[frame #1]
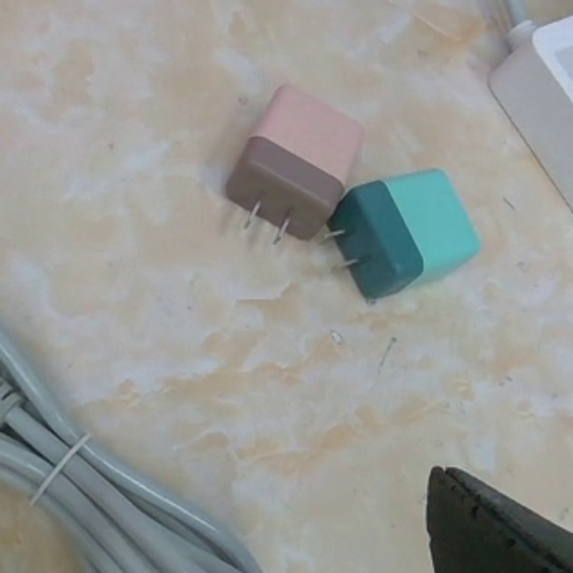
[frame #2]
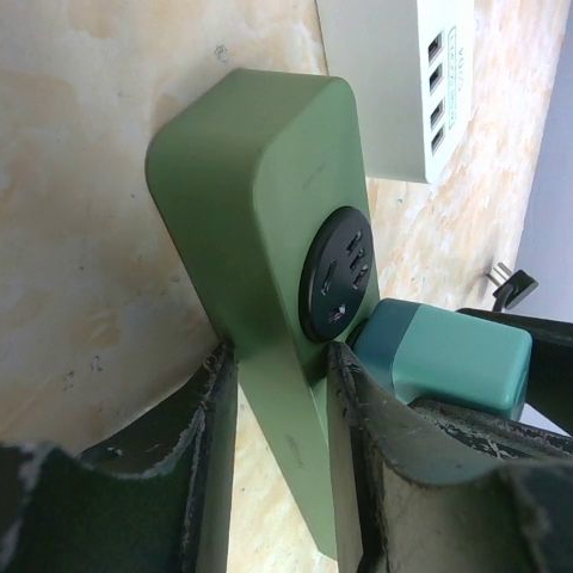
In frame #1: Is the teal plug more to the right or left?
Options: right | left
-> right
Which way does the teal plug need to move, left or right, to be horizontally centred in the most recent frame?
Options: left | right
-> left
